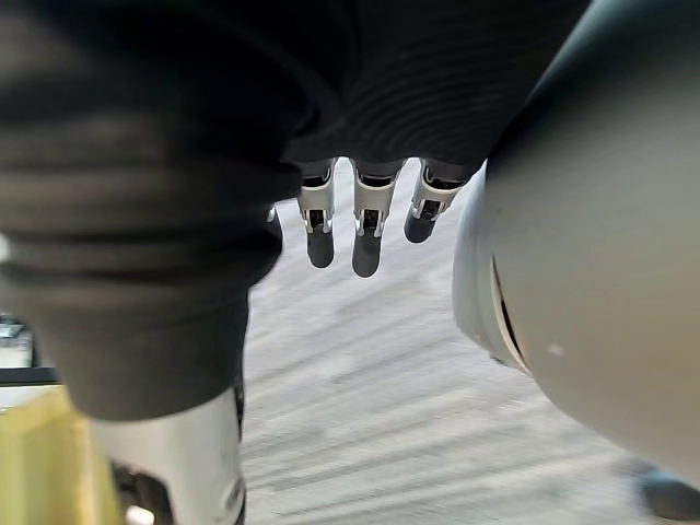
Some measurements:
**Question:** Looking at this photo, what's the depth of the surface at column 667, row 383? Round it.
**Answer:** Somewhere near 0.06 meters.

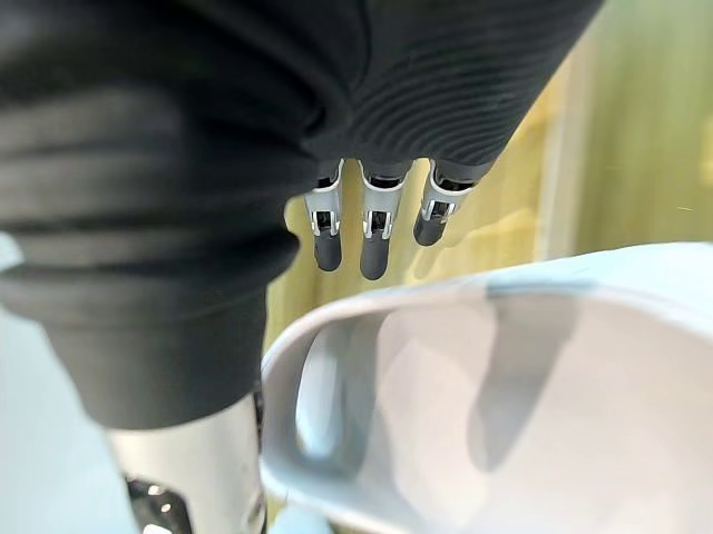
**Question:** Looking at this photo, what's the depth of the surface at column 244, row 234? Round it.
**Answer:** Somewhere near 0.05 meters.

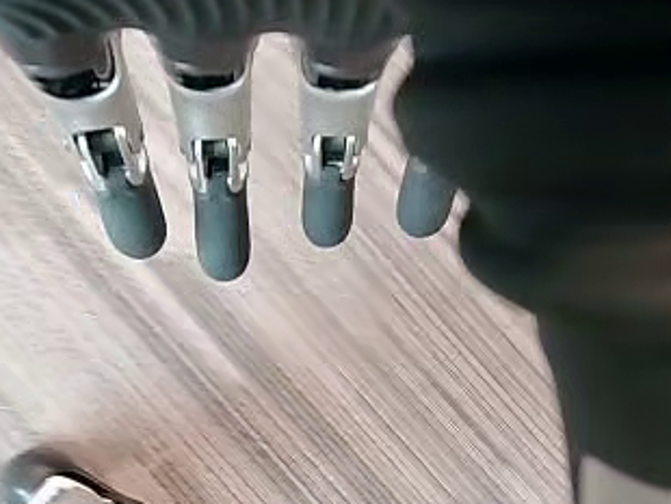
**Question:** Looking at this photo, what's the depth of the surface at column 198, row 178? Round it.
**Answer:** Somewhere near 0.15 meters.

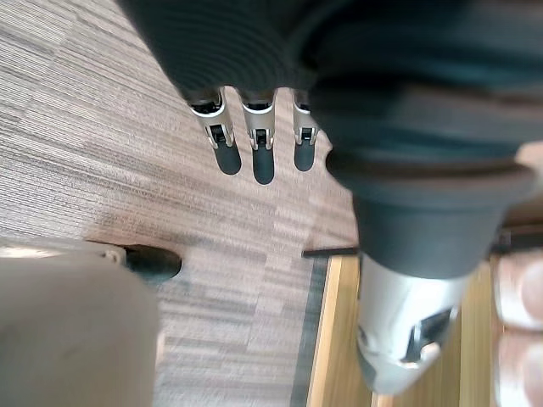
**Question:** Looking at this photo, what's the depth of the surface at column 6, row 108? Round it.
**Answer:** Somewhere near 0.45 meters.

